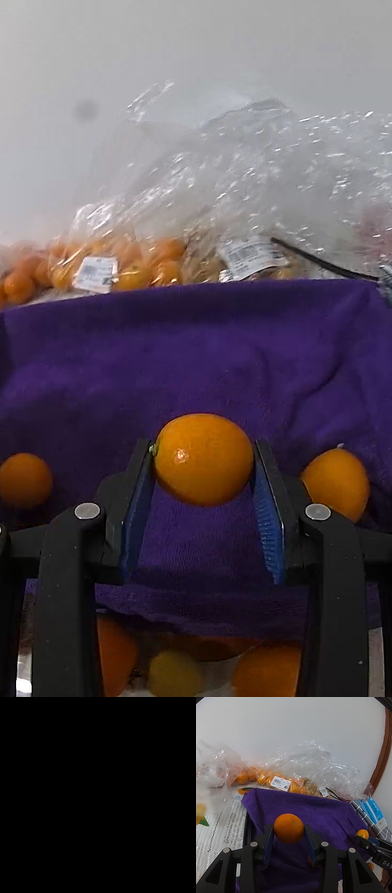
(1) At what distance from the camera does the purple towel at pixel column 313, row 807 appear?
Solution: 10.4 inches.
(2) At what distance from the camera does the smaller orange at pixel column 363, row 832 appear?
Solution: 5.5 inches.
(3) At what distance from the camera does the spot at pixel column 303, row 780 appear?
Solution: 13.3 inches.
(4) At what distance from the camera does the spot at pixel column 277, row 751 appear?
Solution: 12.9 inches.
